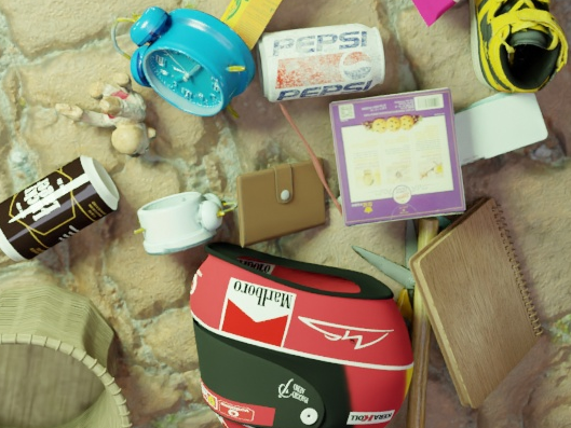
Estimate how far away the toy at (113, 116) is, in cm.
110.1
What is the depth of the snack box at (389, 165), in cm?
115.5
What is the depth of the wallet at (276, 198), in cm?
116.1
